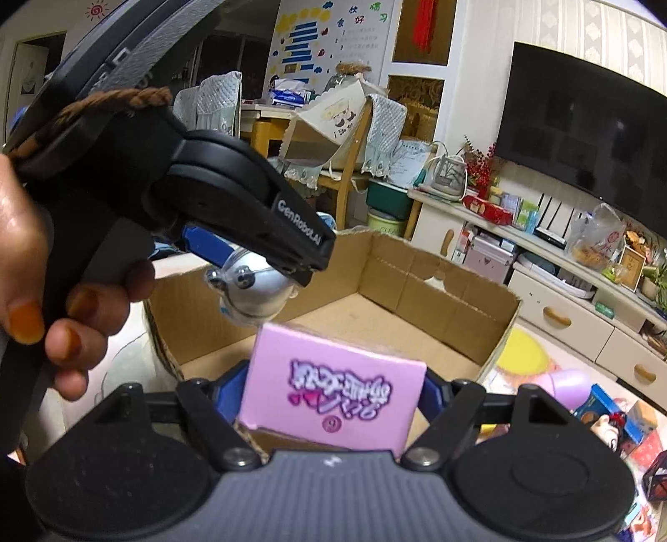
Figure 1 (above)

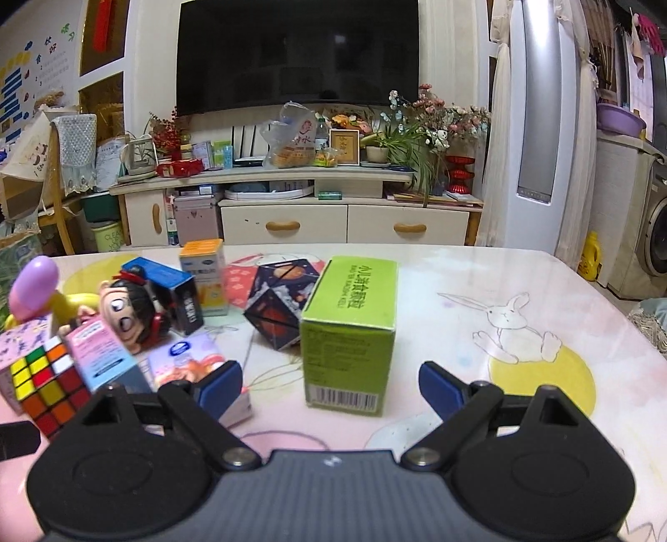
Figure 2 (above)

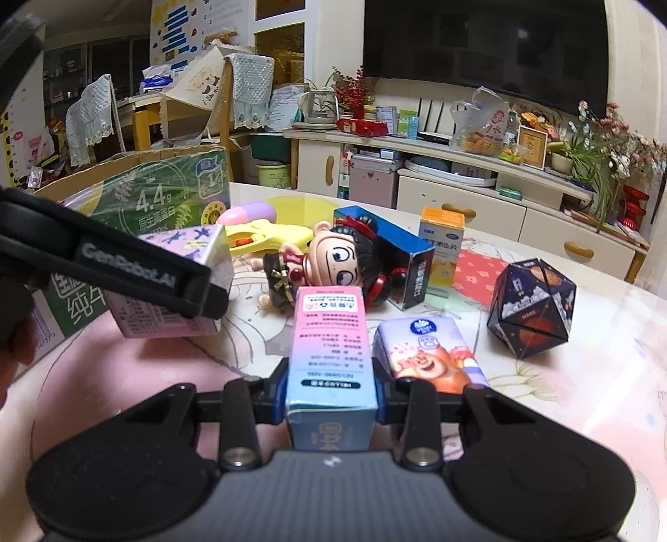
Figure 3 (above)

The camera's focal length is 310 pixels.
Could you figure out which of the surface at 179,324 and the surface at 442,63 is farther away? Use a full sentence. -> Of the surface at 179,324 and the surface at 442,63, the more remote from the camera is the surface at 442,63.
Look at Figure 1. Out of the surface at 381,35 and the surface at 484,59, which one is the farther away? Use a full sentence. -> Between the surface at 381,35 and the surface at 484,59, the object deeper in the scene is the surface at 381,35.
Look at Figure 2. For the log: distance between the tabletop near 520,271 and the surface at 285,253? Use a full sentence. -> The distance of the tabletop near 520,271 from the surface at 285,253 is about 31.0cm.
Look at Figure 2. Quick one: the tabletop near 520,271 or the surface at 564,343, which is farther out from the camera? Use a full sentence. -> Of the surface at 564,343 and the tabletop near 520,271, the camera is farther from the tabletop near 520,271.
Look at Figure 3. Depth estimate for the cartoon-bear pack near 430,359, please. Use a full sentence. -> The camera is separated from the cartoon-bear pack near 430,359 by 14.7cm.
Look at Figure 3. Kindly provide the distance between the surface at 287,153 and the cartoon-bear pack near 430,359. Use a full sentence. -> Taking depth into account, the surface at 287,153 and the cartoon-bear pack near 430,359 are 150.0cm apart.
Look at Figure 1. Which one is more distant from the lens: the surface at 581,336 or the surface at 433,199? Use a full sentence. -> Between the surface at 433,199 and the surface at 581,336, the one that lies farther from the camera is the surface at 433,199.
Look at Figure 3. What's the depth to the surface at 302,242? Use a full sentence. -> The z-distance from the camera to the surface at 302,242 is 27.3cm.
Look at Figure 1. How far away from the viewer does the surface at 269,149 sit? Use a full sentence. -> The depth at the surface at 269,149 is 149.8cm.
